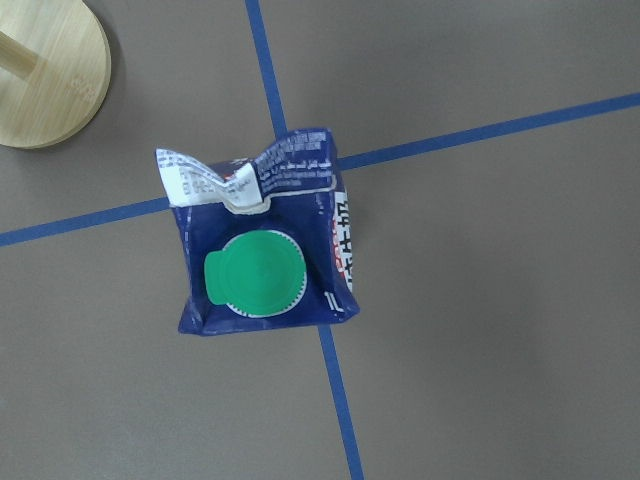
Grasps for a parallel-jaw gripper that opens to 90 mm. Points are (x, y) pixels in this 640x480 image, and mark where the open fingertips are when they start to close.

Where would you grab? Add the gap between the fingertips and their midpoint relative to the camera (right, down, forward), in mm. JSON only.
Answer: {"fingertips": [[168, 245], [362, 228]], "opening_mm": 80, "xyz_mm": [-23, -2, 191]}

